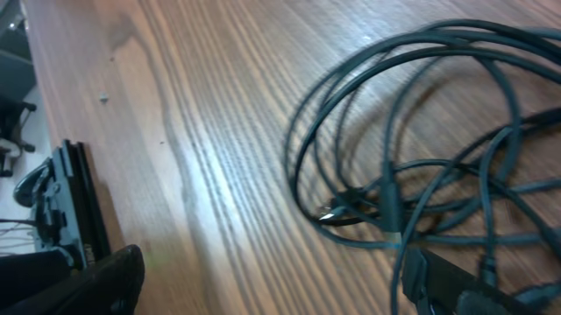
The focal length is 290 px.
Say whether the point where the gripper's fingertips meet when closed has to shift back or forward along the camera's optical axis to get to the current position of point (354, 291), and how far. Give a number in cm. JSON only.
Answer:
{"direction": "forward", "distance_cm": 7.1}

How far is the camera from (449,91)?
161 millimetres

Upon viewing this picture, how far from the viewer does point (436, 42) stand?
15.5 cm

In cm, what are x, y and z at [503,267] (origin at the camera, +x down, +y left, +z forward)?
(5.4, -11.0, 13.7)

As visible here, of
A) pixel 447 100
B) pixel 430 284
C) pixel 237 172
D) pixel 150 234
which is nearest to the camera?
pixel 430 284

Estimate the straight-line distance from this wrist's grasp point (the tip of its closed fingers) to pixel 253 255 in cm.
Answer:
11.1

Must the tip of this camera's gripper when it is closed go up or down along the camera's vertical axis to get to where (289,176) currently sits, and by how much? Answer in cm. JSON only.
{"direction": "up", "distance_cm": 2.1}

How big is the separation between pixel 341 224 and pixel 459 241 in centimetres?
6.2

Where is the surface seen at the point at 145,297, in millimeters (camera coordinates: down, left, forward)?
(120, 113, 239)

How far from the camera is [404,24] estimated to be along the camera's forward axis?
0.18 metres

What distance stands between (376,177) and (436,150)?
3.6cm

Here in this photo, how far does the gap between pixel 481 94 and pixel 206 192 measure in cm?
19.4

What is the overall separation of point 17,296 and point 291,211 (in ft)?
0.67

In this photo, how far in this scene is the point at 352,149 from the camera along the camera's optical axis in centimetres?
18.0

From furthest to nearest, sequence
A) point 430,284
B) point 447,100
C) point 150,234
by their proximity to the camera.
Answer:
point 150,234, point 447,100, point 430,284

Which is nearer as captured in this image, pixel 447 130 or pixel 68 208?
pixel 447 130

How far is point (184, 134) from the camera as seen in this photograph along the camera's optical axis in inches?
9.78

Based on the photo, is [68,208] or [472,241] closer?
[472,241]

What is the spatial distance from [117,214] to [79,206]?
0.04m

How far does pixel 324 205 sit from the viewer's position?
0.597 feet

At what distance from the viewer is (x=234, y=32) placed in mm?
242

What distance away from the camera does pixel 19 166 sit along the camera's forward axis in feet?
6.94

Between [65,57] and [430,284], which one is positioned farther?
[65,57]

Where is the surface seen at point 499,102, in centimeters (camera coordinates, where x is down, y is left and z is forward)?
(-2.9, -11.8, 14.9)

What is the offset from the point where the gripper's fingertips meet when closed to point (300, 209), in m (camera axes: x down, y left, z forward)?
(0.000, -0.015, 0.090)

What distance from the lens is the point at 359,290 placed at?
164 millimetres

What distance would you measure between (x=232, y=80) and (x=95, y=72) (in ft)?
0.68
